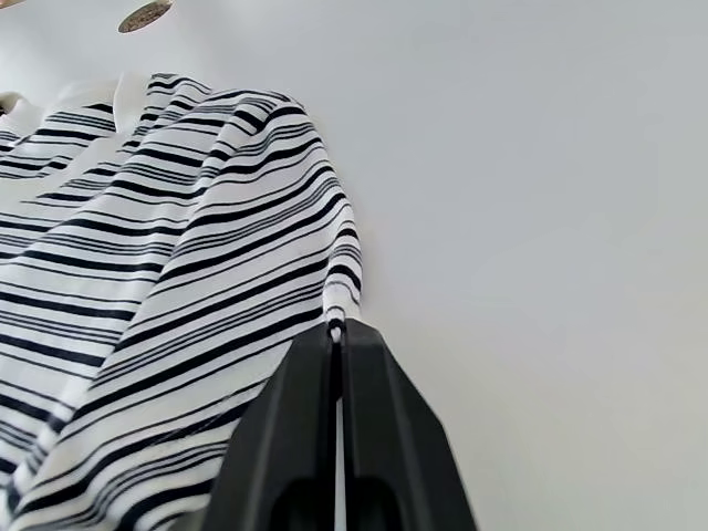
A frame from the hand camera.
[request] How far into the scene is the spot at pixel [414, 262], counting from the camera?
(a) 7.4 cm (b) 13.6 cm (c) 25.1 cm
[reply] b
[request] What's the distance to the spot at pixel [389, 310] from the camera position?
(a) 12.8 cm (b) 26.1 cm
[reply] a
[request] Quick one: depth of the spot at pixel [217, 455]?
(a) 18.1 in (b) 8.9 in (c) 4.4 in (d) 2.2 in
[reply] c
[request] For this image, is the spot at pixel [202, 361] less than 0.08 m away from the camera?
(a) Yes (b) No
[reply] b
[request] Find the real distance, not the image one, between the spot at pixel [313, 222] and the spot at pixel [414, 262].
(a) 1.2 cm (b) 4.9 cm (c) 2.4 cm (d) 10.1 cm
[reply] b
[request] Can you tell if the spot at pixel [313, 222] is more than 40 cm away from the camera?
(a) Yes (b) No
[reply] b
